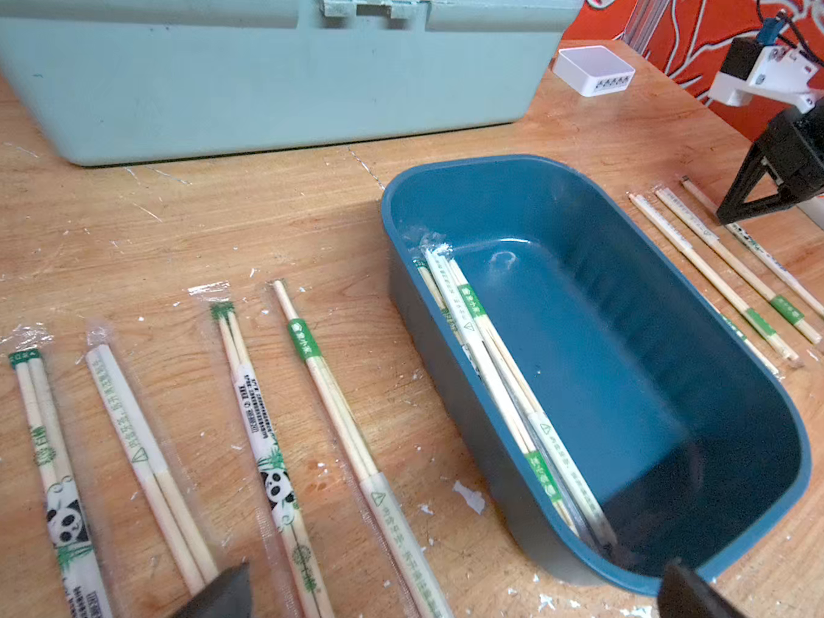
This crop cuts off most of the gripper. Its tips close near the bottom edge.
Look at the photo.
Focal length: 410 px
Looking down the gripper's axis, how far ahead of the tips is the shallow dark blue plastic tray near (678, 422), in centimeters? 15.6 cm in the pointing direction.
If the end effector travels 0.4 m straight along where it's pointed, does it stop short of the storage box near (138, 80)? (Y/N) N
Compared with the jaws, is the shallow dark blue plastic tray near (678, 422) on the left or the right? From what I can see, right.
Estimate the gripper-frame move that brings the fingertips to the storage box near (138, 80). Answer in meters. You'd move 0.185 m left, 0.115 m up and 0.222 m forward.
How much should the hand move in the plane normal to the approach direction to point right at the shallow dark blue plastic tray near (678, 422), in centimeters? It's 14.8 cm right and 6.9 cm down.
